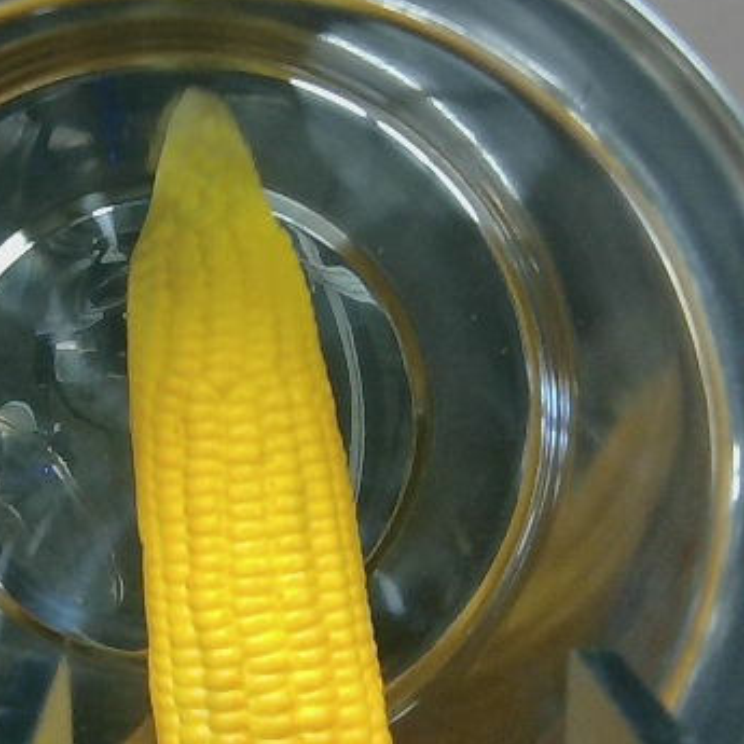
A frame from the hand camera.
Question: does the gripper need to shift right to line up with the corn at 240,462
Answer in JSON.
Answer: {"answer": false}

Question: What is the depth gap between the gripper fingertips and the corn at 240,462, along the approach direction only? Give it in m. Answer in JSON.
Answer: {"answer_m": 0.047}

